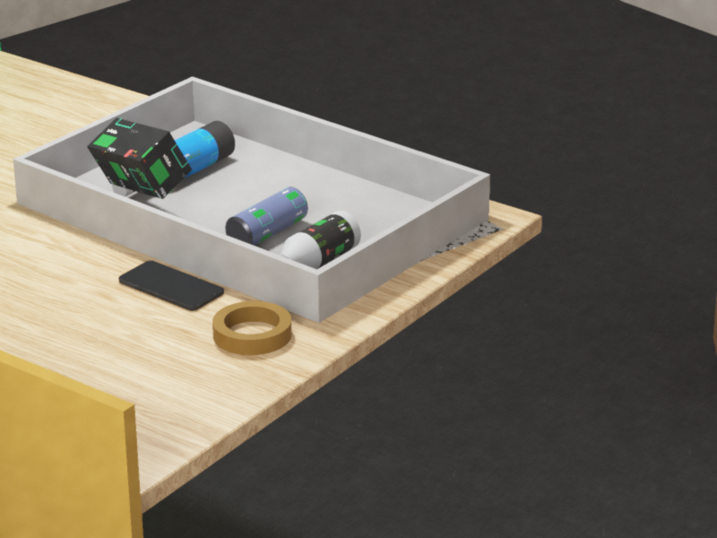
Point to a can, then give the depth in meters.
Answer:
(268, 216), 3.193 meters

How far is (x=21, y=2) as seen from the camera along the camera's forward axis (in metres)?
6.41

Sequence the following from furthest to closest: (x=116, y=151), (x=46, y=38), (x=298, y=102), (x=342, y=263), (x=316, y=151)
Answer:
(x=46, y=38), (x=298, y=102), (x=316, y=151), (x=116, y=151), (x=342, y=263)

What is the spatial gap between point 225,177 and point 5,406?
2.702 ft

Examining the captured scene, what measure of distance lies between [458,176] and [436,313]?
5.537 feet

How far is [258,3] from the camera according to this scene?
261.81 inches

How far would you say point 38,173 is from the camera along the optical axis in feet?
10.76

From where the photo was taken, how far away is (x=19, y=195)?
3.33 meters

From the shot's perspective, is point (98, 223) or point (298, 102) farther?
point (298, 102)

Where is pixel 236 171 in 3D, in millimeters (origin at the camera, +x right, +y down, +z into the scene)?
(-192, -153, 3429)

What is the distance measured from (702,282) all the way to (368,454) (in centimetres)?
106.0

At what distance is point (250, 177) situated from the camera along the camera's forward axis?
11.192 feet

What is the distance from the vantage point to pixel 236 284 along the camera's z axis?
3.09 m

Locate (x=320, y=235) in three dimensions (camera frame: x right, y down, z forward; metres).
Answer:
(-0.054, -0.048, 3.115)

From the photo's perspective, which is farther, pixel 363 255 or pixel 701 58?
pixel 701 58

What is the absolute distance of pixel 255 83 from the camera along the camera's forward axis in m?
6.11

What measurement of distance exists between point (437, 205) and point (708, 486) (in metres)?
1.40

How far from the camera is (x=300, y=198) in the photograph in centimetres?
324.4
